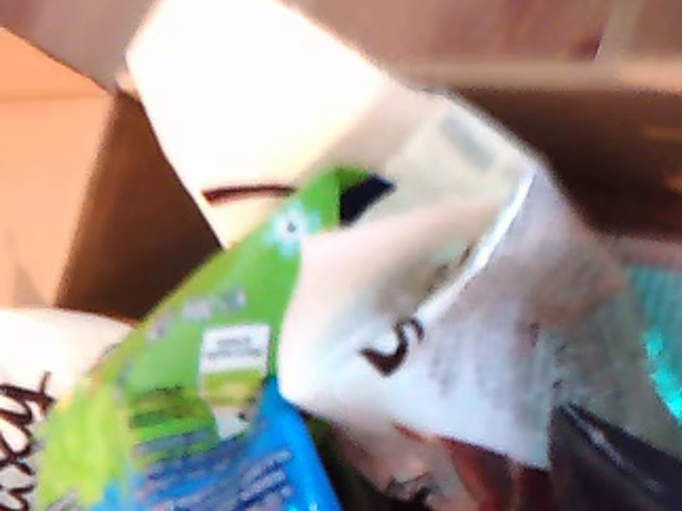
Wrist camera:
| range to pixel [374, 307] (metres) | 0.145 |
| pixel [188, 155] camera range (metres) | 0.173 |
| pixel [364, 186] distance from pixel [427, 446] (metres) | 0.044 |
